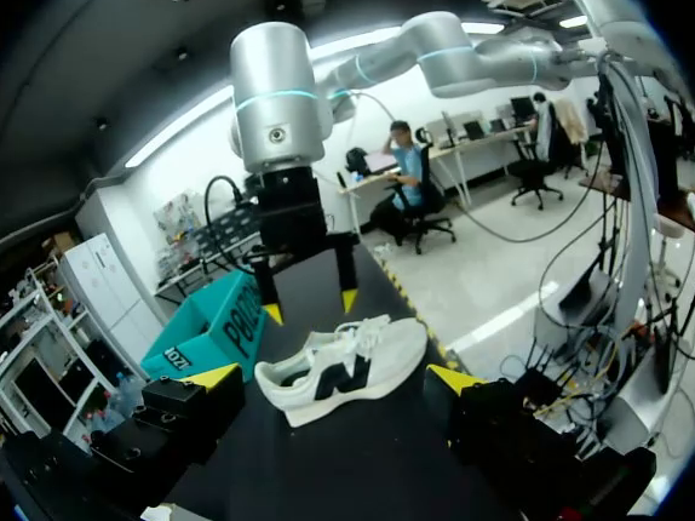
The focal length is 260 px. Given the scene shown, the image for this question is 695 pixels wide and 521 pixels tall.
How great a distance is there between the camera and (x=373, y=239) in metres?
3.210

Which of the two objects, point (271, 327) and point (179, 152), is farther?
point (179, 152)

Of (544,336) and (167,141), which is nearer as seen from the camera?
(544,336)

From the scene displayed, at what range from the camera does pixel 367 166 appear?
9.827 feet

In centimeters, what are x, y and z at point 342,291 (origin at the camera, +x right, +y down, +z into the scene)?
(-0.7, 4.1, 33.4)

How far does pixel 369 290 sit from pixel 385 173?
232.1 cm

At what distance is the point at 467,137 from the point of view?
116.69 inches

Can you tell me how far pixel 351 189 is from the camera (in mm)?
2732

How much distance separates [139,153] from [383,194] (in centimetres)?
331.9

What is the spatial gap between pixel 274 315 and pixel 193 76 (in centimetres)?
346.4

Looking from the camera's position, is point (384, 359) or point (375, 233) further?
point (375, 233)

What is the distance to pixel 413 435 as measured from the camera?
0.281 m

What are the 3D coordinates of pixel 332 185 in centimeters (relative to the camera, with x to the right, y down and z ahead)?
(-19.1, -97.4, 324.3)

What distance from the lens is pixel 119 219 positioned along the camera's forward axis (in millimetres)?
2548

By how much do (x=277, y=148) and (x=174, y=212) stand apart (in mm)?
3739

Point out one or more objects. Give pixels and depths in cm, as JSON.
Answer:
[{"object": "teal shoebox", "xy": [207, 336], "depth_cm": 45.6}]

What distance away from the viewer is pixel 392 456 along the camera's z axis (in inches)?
10.33

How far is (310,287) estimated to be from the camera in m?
0.843
